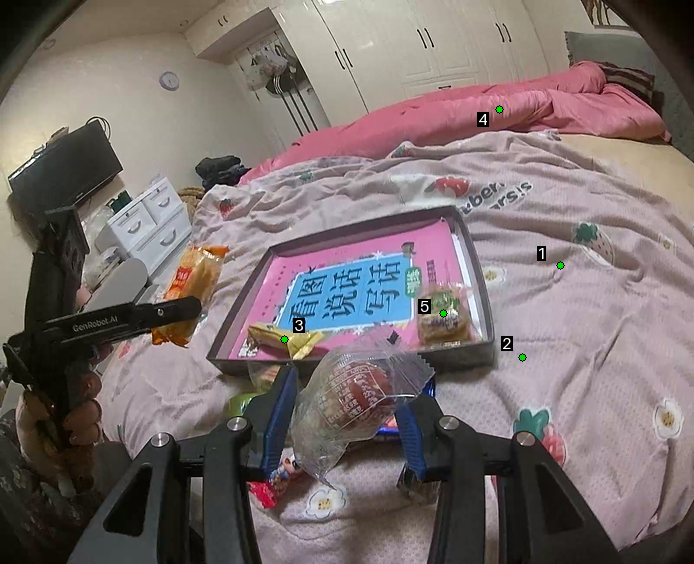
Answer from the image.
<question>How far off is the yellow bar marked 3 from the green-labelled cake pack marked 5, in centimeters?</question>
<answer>14.9 cm.</answer>
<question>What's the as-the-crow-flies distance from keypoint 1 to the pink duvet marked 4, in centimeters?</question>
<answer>67.2 cm.</answer>
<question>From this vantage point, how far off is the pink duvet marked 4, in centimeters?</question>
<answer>53.8 cm.</answer>
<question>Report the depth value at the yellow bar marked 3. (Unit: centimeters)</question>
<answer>25.6 cm.</answer>
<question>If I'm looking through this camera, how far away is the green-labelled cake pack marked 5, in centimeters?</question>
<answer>20.8 cm.</answer>
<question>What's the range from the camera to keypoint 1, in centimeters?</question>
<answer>21.9 cm.</answer>
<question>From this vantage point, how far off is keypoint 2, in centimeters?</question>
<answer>17.5 cm.</answer>
